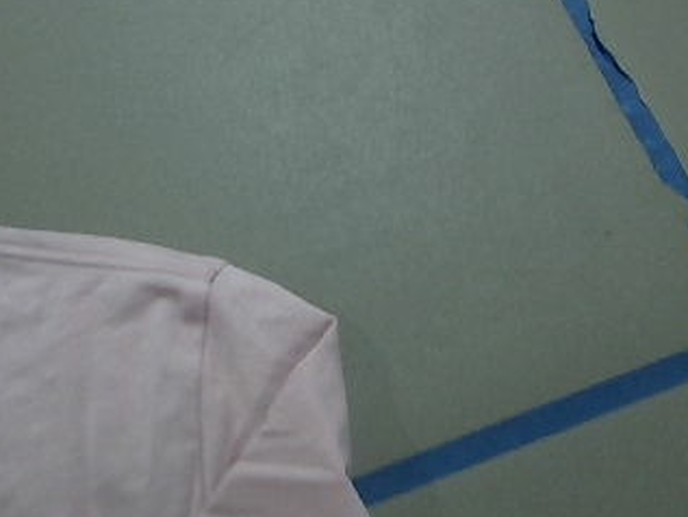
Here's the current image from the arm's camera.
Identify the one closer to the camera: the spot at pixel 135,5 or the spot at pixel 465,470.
The spot at pixel 465,470.

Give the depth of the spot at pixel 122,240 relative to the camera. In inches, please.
14.1 in.

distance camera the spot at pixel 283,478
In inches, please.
12.8 in.

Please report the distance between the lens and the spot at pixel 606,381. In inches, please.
13.5 in.

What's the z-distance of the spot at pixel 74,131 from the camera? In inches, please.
14.8 in.

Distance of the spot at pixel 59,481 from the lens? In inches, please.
13.0 in.

